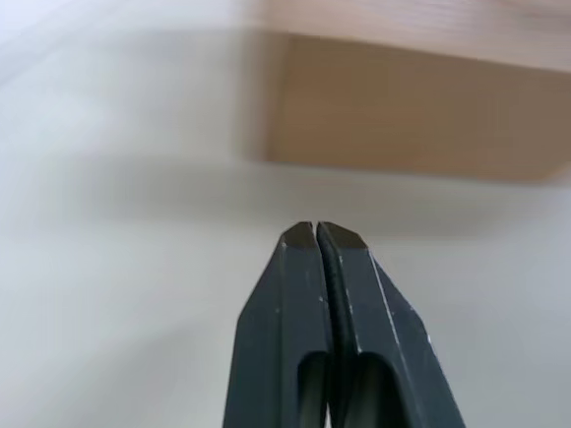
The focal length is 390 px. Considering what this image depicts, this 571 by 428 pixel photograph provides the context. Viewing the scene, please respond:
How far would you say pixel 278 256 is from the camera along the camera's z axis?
7.4cm

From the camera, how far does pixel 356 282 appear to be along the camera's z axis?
0.067m

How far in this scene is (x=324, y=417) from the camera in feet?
0.201

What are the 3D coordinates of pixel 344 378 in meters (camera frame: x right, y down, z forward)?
(0.009, 0.026, 0.061)

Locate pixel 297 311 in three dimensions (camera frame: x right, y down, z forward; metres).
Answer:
(0.002, 0.016, 0.062)

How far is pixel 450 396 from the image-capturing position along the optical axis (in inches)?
2.15

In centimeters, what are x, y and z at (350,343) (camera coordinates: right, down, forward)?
(1.0, 2.0, 5.9)

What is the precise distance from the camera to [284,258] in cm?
7.1

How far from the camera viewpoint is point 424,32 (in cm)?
10.7

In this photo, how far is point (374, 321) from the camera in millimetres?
61

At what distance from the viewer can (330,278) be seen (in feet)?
0.233

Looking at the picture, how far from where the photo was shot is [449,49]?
103 millimetres
